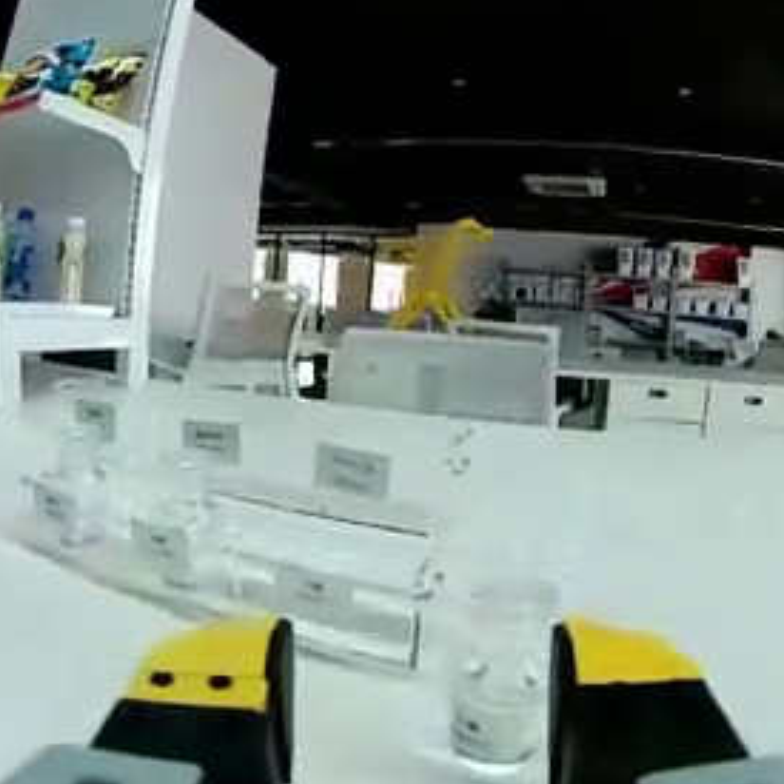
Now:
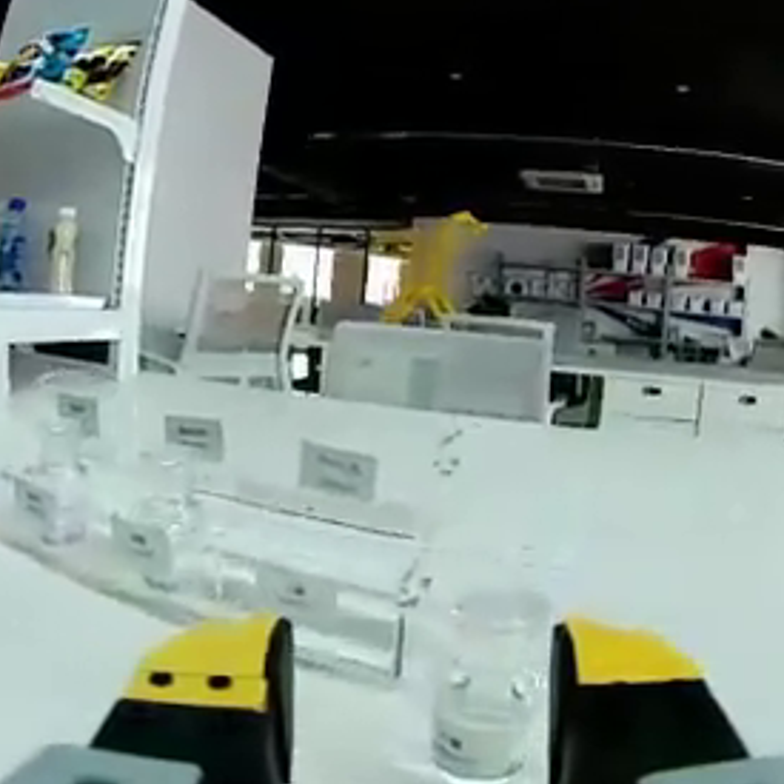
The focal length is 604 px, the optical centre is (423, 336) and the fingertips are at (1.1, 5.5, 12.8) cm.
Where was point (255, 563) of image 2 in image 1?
[272, 563]
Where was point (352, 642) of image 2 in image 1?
[368, 637]
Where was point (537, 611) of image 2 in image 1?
[547, 598]
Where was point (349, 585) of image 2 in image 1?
[364, 582]
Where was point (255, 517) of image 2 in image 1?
[270, 517]
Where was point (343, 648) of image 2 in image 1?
[359, 643]
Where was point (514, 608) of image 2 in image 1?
[526, 594]
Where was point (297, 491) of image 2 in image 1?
[312, 491]
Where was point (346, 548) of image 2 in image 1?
[361, 547]
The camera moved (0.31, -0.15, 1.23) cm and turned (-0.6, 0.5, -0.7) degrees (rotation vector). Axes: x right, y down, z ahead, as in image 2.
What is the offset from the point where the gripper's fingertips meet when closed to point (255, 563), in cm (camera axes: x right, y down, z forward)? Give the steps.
Match in image 1: (272, 563)
Lens distortion: too large to triangulate
Estimated depth ≈ 31.8 cm
Right of the camera ≈ -9.6 cm
Down from the camera ≈ 12.9 cm
Offset = (right, down, depth) − fingertips = (-9.6, 12.9, 31.8) − (1.1, 5.5, 12.8) = (-10.7, 7.4, 19.0) cm
Between the fingers? no
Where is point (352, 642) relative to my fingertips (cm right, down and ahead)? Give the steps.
Match in image 1: (368, 637)
Lens distortion: too large to triangulate
Estimated depth ≈ 30.2 cm
Right of the camera ≈ -3.9 cm
Down from the camera ≈ 17.0 cm
Offset = (right, down, depth) − fingertips = (-3.9, 17.0, 30.2) − (1.1, 5.5, 12.8) = (-5.0, 11.5, 17.4) cm
Between the fingers? no
